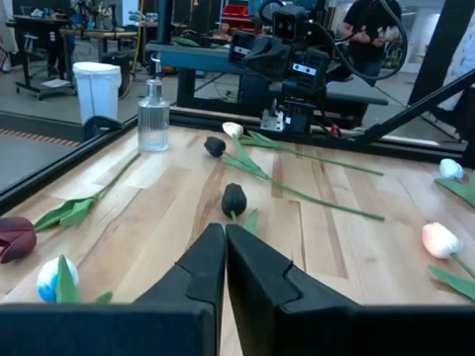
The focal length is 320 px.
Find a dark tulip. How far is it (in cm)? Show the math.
Pixel: (234, 199)
Edge pixels: (234, 184), (234, 214)
Size in the image = 214 − 184 = 30 px
True size ≈ 4.0 cm
Distance from the camera = focal length × true size / size in the image = 320 × 4.0 / 30 = 42.7 cm
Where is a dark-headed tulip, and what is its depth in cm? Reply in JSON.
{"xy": [7, 232], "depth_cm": 31.6}
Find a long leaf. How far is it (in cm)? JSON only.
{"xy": [468, 288], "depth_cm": 32.3}
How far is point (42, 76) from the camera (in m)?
4.598
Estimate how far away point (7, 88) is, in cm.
446.2
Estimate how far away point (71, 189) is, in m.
0.455
